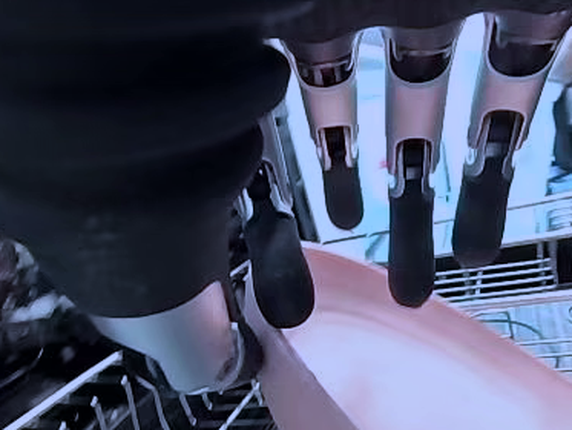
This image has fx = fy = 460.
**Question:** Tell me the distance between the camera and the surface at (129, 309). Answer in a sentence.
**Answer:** From the viewpoint of this photo, the surface at (129, 309) is 8.3 cm away.

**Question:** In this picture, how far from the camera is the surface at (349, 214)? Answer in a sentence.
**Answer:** Measured from the camera, the surface at (349, 214) is 18.0 cm away.

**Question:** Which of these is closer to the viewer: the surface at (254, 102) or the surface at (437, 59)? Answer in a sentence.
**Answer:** Checking the surface at (254, 102) against the surface at (437, 59), the one with less depth is the surface at (254, 102).

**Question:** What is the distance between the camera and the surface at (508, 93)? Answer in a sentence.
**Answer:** By my estimate, the surface at (508, 93) is 12.5 cm from the camera.

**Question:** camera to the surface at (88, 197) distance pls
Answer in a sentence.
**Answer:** The surface at (88, 197) appears at a camera distance of 6.6 cm.

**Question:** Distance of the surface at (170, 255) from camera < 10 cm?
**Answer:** yes

